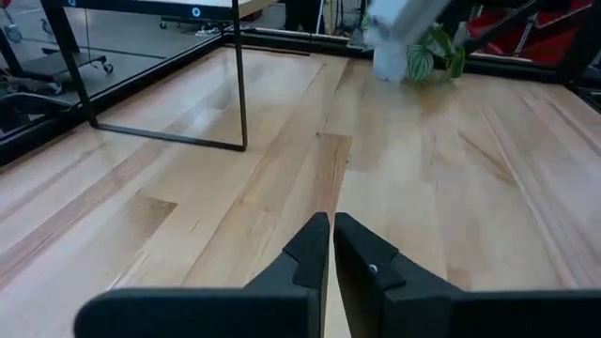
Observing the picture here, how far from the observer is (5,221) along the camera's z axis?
0.25 meters

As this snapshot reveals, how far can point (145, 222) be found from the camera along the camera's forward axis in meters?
0.26

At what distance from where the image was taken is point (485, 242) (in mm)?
255

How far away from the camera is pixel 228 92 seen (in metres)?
0.48

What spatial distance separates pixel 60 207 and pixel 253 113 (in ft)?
0.80

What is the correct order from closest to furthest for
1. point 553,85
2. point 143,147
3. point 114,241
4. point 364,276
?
point 364,276 < point 114,241 < point 143,147 < point 553,85

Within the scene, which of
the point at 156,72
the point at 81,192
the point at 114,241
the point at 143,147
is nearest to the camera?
the point at 114,241

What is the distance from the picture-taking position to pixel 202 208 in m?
0.27

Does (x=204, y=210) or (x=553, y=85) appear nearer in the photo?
(x=204, y=210)

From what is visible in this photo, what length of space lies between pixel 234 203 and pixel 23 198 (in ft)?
0.63

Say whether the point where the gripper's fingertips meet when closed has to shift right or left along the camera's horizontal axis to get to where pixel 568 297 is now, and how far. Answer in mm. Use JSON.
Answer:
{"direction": "right", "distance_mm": 21}

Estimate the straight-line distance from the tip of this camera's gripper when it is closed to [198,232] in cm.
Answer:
17.5

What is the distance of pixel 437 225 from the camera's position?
268mm

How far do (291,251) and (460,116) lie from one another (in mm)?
458

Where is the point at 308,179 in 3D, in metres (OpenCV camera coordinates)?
(0.005, 0.008, 0.311)

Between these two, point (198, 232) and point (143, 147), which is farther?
point (143, 147)

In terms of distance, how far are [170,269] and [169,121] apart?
23.9 centimetres

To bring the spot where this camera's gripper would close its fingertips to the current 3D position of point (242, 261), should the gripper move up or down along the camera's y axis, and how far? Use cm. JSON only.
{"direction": "down", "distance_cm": 4.9}

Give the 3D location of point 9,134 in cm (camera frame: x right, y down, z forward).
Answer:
(-31.8, -4.0, 32.7)

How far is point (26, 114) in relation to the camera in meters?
0.36

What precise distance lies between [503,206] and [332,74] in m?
0.38

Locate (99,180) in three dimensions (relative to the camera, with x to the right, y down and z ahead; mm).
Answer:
(-202, 9, 298)

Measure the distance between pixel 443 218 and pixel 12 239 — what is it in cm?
36.0

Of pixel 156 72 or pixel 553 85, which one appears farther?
pixel 553 85

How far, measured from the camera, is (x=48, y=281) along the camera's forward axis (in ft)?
0.69

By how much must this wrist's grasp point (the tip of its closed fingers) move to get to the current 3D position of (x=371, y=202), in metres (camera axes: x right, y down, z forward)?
(0.055, 0.010, 0.179)

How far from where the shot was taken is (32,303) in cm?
19.9
